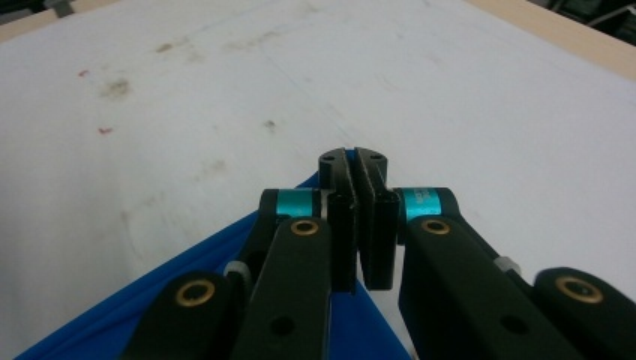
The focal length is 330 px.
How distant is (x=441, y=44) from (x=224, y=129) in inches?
8.15

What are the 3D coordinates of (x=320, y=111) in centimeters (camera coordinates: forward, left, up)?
(25.6, -0.2, 5.3)

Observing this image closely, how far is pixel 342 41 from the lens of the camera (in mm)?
311

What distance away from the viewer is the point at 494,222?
189mm

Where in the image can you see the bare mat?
(225,90)

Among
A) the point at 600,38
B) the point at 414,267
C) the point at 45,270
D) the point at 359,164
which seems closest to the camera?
the point at 414,267

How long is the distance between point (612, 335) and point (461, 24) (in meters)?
0.325

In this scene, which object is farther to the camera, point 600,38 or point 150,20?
point 150,20

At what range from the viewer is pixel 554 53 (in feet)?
0.892

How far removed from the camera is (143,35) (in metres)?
0.354

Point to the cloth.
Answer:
[150, 299]

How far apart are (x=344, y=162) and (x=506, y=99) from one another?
7.68 inches

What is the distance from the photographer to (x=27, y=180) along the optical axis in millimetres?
242

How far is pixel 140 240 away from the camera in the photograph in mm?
204

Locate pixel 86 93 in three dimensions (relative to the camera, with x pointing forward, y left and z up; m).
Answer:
(0.300, 0.214, 0.080)

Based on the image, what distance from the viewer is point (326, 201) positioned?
0.300 feet

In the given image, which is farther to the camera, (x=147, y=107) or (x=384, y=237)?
(x=147, y=107)

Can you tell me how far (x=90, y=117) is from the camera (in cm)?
27.9

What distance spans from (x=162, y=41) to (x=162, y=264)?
0.852 feet
